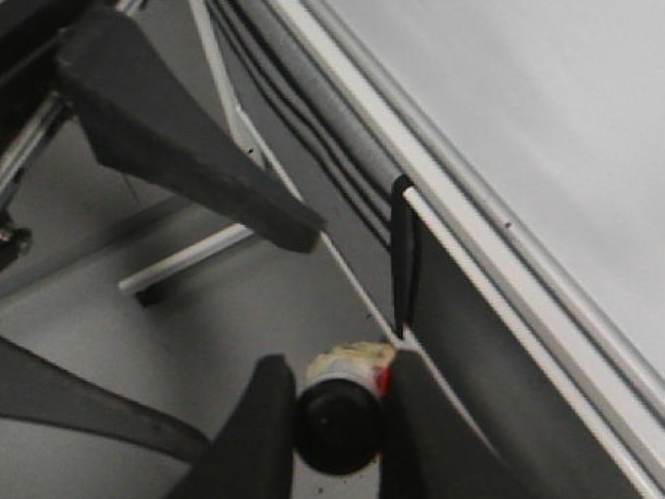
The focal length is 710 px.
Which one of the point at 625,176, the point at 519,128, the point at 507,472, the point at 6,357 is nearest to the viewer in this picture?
the point at 507,472

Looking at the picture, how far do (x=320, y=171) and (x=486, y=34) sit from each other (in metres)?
0.378

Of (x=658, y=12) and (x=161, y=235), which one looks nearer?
(x=658, y=12)

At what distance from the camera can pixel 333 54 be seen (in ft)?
1.684

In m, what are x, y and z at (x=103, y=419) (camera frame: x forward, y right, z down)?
(0.154, -0.048, 0.036)

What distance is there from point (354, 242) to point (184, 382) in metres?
0.650

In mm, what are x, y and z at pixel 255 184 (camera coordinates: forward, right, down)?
(165, -18, -15)

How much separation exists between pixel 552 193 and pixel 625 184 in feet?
0.174

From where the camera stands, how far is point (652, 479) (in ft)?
1.295

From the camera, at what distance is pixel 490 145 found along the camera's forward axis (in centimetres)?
35.9

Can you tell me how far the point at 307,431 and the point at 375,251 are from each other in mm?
548

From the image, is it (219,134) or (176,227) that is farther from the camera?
(176,227)

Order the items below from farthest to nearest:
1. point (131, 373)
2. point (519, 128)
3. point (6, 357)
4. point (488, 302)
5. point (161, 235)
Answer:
point (161, 235), point (131, 373), point (488, 302), point (519, 128), point (6, 357)

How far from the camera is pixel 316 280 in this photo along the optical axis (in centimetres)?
133.1

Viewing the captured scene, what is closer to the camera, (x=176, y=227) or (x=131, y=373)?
(x=131, y=373)

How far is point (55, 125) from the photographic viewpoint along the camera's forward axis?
18.0 cm

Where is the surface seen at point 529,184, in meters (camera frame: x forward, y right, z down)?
(0.344, 0.096, -0.031)

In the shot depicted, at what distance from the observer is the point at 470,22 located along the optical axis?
31.9cm

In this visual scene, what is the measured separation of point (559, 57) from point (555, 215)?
88 millimetres

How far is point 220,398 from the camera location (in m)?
1.233

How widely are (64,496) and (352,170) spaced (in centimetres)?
88.1

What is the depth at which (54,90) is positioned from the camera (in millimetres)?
175

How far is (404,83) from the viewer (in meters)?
0.419
